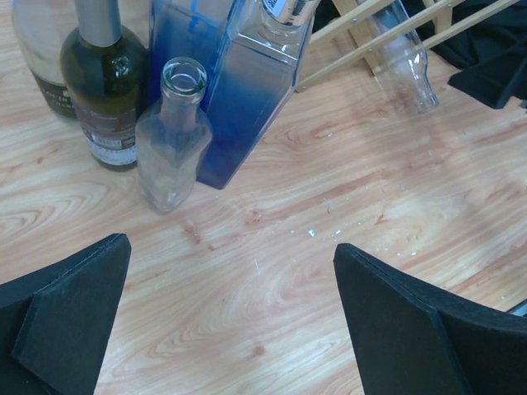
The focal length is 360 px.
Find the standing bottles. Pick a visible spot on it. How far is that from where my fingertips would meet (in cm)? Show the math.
Where the fingertips would meet: at (230, 245), depth ~ 14.9 cm
Standing bottles: at (173, 132), depth ~ 27.2 cm
Forward = object depth - fingertip depth = 27.2 - 14.9 = 12.3 cm
Right of the fingertips ~ -4.4 cm
Down from the fingertips ~ -7.1 cm
Total distance = sqrt(forward**2 + right**2 + down**2) = sqrt(12.3**2 + (-4.4)**2 + (-7.1)**2) = 14.9 cm
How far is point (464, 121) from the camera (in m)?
0.62
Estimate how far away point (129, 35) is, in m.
0.28
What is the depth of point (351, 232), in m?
0.52
